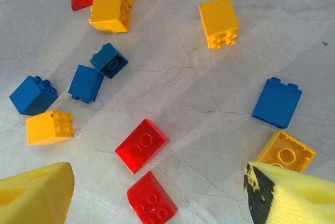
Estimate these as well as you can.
Horizontal alignment with the yellow brick at 285,152 requires moving which way, left or right?
right

Tell me how much farther the gripper must advance to line up with the yellow brick at 285,152. Measure in millimetres. Leave out the unit.
79

